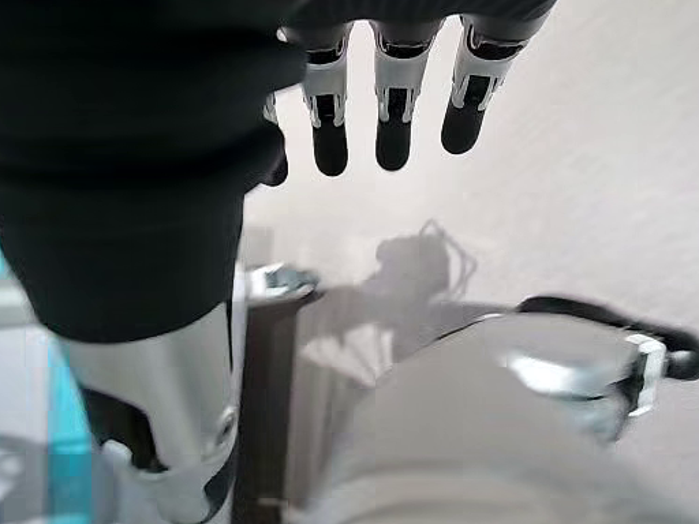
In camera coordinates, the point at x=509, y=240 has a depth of 24.8 in.
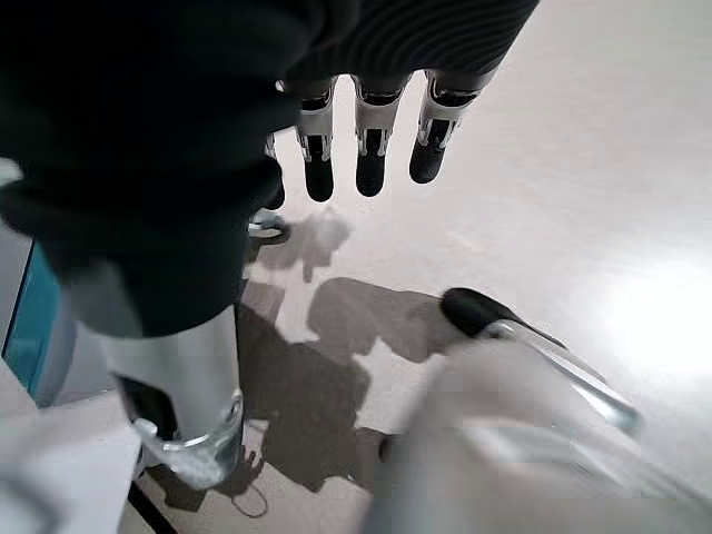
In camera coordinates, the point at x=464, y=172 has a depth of 25.2 in.
